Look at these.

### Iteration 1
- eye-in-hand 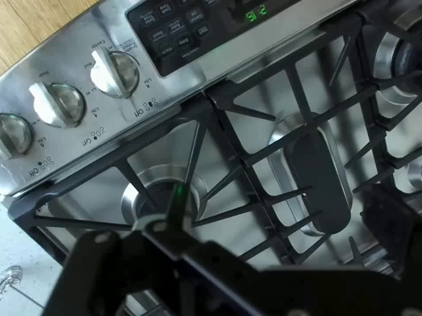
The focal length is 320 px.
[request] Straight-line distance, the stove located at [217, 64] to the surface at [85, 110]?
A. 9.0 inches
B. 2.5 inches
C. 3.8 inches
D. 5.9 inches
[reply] D.
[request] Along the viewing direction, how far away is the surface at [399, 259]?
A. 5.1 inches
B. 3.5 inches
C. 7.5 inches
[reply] A.

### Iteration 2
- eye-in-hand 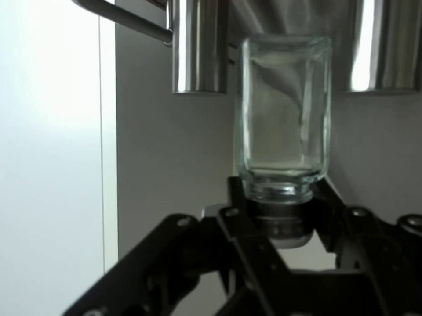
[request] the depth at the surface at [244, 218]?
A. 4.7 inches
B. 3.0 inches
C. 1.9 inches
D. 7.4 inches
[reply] A.
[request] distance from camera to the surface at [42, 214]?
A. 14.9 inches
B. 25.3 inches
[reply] A.

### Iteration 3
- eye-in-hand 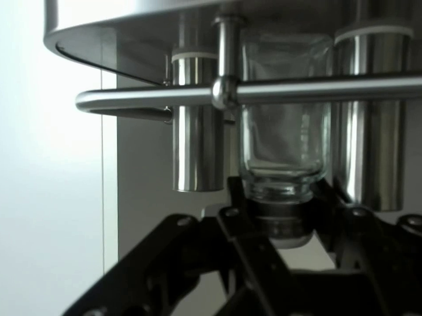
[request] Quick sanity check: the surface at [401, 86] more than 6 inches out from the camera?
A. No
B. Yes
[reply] A.
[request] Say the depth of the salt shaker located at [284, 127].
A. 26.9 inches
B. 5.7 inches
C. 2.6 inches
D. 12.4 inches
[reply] B.
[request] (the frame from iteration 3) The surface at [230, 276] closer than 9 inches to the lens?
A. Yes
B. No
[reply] A.
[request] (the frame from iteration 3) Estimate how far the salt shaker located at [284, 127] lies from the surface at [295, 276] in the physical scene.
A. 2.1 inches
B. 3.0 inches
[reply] B.
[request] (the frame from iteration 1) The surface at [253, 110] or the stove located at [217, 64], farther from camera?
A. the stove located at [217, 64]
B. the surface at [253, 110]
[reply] B.
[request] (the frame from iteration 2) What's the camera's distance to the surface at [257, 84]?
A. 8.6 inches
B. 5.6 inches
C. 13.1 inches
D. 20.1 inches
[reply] B.
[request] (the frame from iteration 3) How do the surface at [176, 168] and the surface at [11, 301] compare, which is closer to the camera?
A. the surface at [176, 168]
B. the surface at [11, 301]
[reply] A.
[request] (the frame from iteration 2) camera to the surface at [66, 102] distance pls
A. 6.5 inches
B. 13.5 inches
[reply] B.
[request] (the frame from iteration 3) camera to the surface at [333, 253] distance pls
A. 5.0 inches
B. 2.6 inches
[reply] A.
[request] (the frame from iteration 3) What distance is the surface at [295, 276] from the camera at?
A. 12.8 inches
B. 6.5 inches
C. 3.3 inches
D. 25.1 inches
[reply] C.
